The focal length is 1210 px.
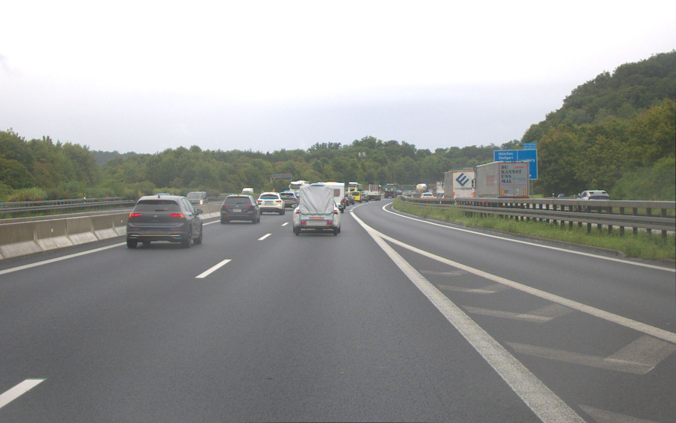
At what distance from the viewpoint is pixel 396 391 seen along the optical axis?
30.8 ft

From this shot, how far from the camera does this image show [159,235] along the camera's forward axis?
3208 centimetres

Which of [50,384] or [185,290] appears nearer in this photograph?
[50,384]

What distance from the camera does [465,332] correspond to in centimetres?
1328

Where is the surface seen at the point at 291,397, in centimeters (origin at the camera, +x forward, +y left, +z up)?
(910, 33, -142)

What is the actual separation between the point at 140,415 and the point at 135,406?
23 centimetres

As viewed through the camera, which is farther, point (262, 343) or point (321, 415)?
point (262, 343)

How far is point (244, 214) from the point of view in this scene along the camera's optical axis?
59.0m

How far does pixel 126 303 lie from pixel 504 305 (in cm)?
520

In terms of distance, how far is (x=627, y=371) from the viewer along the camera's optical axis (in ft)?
34.4

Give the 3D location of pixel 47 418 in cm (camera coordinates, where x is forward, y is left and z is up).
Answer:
(818, 195, -142)

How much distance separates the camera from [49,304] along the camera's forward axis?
53.9 ft

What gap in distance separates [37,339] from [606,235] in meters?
26.4

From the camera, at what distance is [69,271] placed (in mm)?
23030

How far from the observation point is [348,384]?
9691 mm

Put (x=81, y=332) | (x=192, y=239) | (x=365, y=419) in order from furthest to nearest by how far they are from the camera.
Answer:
(x=192, y=239), (x=81, y=332), (x=365, y=419)

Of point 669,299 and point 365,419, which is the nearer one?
point 365,419

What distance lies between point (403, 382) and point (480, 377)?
2.48 ft

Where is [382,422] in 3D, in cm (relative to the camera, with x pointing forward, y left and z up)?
(807, -31, -143)

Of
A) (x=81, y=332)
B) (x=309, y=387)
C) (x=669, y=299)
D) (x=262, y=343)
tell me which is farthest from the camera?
(x=669, y=299)

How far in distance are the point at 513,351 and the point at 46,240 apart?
66.3ft

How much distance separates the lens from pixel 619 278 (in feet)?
71.9

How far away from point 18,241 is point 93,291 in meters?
9.75
